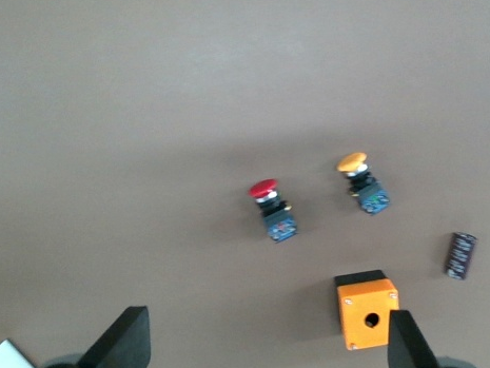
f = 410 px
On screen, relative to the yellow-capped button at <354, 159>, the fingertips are lower.
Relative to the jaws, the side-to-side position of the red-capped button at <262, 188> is 3 cm left.
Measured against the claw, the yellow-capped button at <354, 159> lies right.
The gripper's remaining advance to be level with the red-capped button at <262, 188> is 37 cm.
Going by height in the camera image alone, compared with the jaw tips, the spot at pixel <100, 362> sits lower.
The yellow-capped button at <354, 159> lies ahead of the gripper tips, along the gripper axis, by 37 cm.
